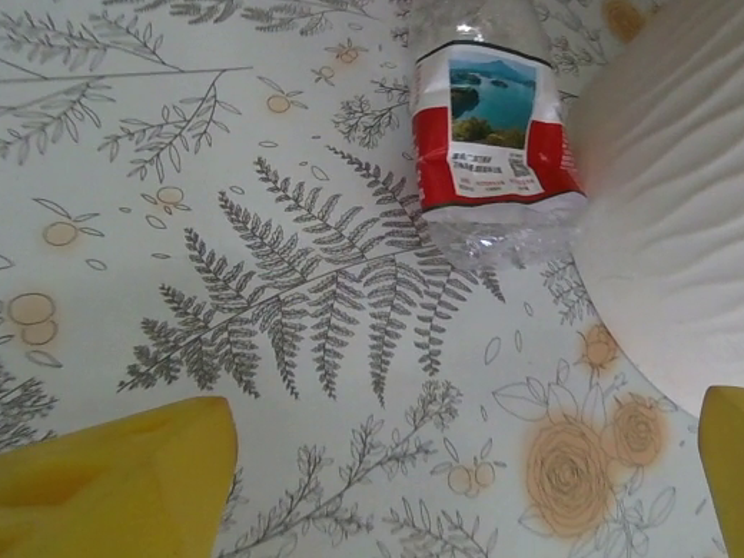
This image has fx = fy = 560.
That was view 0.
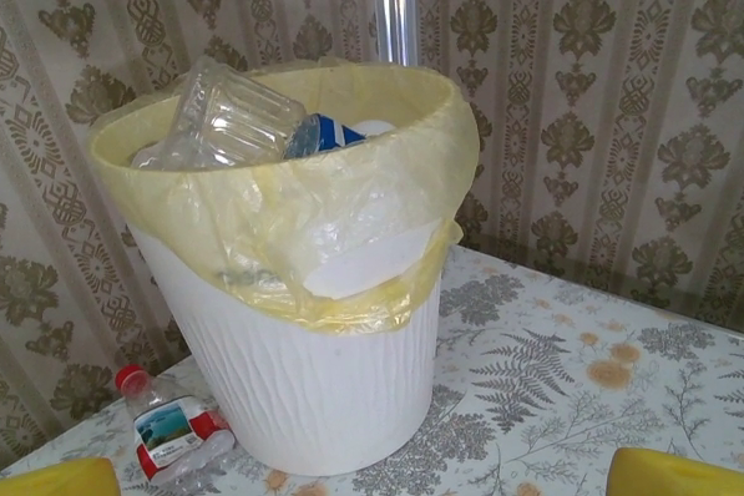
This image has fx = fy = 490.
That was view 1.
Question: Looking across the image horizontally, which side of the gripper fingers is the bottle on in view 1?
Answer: Left

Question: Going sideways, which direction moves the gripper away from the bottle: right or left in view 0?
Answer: Left

